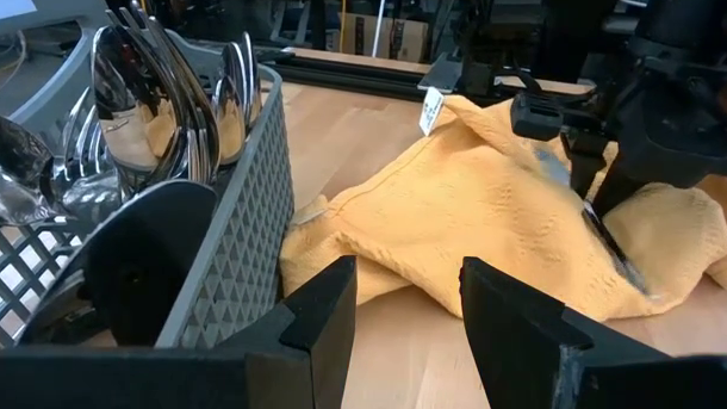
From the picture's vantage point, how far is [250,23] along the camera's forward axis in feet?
10.276

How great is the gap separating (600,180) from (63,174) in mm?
397

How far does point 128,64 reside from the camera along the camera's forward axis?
141mm

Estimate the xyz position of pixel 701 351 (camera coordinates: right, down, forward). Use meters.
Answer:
(0.222, 0.096, 0.251)

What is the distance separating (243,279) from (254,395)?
0.476 feet

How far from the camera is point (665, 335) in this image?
0.259 m

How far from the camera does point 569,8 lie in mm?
743

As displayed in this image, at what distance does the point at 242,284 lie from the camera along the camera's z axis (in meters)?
0.174

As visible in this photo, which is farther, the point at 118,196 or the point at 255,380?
the point at 118,196

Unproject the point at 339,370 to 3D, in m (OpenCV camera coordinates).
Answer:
(-0.005, 0.035, 0.081)

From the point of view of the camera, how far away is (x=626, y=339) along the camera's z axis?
60 mm

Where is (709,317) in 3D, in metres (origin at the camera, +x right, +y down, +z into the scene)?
(0.246, 0.081, 0.272)

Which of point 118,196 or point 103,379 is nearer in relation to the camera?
point 103,379

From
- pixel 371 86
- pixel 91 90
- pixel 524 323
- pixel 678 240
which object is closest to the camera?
pixel 524 323

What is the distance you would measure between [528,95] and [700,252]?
0.173 meters

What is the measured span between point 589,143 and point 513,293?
10.82 inches

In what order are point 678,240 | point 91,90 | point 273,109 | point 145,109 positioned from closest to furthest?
point 145,109 < point 91,90 < point 273,109 < point 678,240

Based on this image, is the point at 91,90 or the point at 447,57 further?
the point at 447,57

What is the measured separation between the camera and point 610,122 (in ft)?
0.927

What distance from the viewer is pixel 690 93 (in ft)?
0.773

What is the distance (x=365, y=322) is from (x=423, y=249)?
0.212 ft

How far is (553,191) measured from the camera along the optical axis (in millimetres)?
309

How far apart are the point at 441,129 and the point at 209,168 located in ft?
1.042
